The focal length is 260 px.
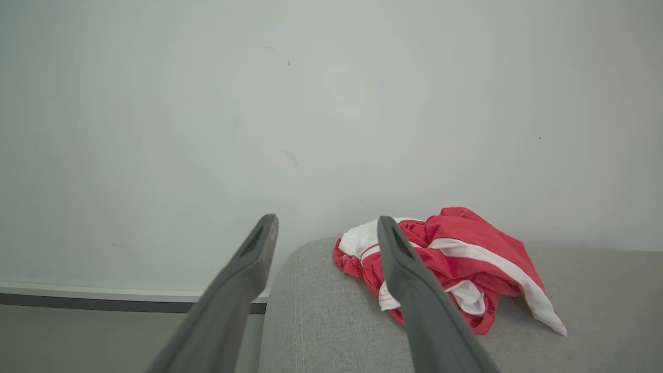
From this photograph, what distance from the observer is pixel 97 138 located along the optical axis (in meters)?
0.431

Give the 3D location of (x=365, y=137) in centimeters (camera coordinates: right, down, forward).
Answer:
(6.9, -13.6, 48.9)

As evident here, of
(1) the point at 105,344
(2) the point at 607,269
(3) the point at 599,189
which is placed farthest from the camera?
(3) the point at 599,189

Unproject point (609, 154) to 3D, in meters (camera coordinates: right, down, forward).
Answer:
(0.675, -0.128, 0.568)

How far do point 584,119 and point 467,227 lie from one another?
0.515 metres

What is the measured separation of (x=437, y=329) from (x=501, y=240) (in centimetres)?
26.8

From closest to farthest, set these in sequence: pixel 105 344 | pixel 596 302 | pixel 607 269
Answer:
pixel 596 302
pixel 607 269
pixel 105 344

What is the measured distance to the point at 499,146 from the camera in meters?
0.529

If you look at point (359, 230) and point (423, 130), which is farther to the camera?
point (423, 130)

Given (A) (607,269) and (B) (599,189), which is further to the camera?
(B) (599,189)

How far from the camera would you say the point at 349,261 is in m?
0.333

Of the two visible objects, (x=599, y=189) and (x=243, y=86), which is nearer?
(x=243, y=86)

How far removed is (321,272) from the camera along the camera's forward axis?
35.2 cm

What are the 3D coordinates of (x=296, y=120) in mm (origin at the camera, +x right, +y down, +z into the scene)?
(-63, -158, 461)

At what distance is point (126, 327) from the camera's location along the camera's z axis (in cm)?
57.7

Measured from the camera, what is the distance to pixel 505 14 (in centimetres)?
41.5

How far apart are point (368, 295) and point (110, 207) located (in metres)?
0.529

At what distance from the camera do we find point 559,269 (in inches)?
14.94

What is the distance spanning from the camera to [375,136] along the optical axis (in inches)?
19.32

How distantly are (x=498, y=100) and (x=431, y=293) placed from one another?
56.1 centimetres

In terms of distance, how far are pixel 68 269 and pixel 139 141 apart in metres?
0.370

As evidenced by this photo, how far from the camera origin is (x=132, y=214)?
50.3 cm

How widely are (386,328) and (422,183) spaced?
1.202ft
